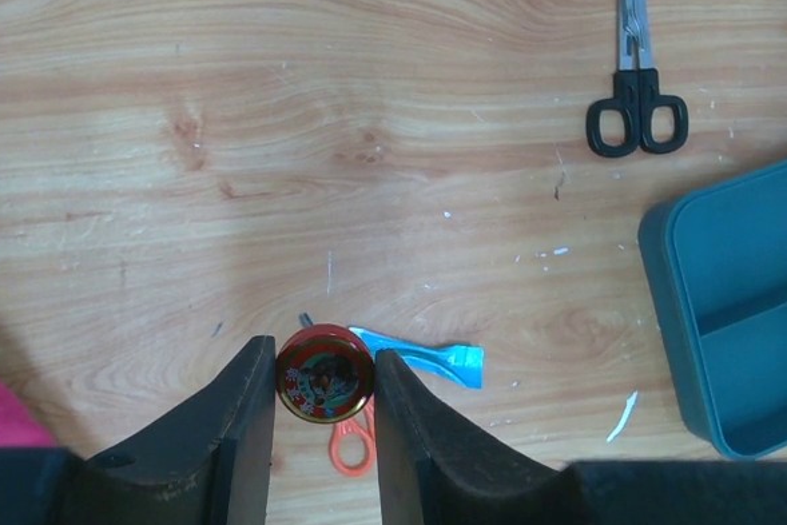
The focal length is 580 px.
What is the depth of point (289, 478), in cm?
30.4
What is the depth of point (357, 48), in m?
0.295
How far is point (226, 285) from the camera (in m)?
0.292
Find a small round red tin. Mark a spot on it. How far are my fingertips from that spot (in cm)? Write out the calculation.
Where the fingertips would meet: pixel (324, 354), depth: about 14.9 cm
Small round red tin: pixel (326, 370), depth: about 13.6 cm
Ahead = object depth - fingertip depth = 13.6 - 14.9 = -1.3 cm
Right of the fingertips: about 0.1 cm
Down from the fingertips: about 0.2 cm
Straight-line distance = sqrt(ahead^2 + right^2 + down^2) = sqrt((-1.3)^2 + 0.1^2 + 0.2^2) = 1.3 cm
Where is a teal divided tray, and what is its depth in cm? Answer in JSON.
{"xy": [763, 246], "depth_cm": 34.5}
